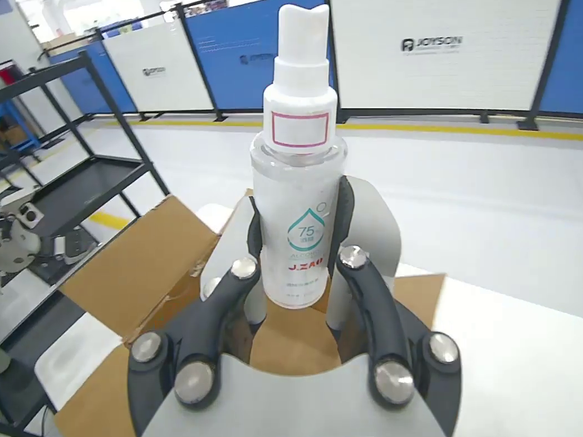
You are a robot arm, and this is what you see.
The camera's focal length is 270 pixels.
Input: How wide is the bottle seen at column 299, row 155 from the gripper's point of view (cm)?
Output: 3.4 centimeters
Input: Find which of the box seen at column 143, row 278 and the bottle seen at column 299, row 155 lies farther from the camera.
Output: The box
